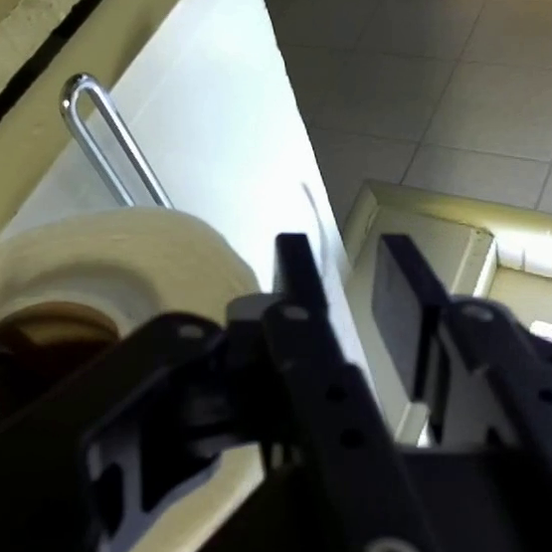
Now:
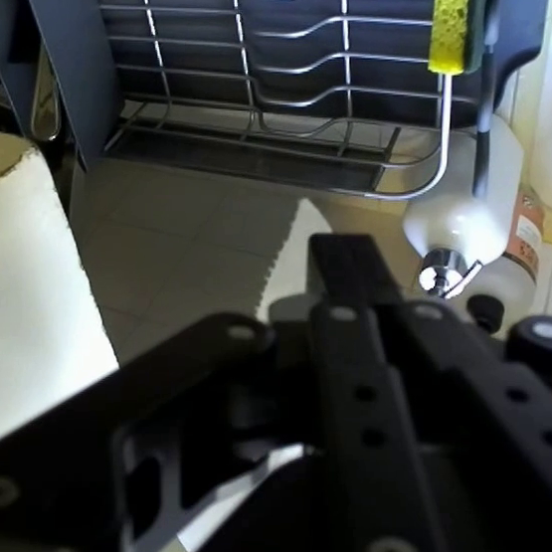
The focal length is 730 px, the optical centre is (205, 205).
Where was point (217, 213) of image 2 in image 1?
[372, 23]
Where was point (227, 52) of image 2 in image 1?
out of view
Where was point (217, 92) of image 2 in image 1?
out of view
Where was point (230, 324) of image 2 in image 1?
on the gripper
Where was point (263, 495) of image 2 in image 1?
on the gripper
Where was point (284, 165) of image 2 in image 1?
out of view
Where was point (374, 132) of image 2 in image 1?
out of view
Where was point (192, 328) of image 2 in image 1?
on the gripper
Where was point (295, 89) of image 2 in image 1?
out of view
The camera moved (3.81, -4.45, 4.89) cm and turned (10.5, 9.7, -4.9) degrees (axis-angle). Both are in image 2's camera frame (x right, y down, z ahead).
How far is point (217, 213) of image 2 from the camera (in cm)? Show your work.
In image 1: (372, 23)
Lens distortion: small
Without the rotation = (372, 23) rotated by (-10.5, -9.7, 4.9) degrees = (251, 172)
Parallax in y = 172 − 213 = -41 px
Pixels from centre = 172 − 205 = -33 px
Depth = (focal length × move down − pixels from centre × move ahead) ÷ parallax = (730 × (-4.45) − (-33) × 4.89) ÷ (-41) = (-3248.5 − (-161.37)) ÷ (-41) = -3087.13 ÷ (-41) = 75.3 cm
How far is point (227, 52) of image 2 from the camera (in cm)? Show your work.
In image 1: out of view, so can't triangulate
Depth by eye ≈ 61.6 cm
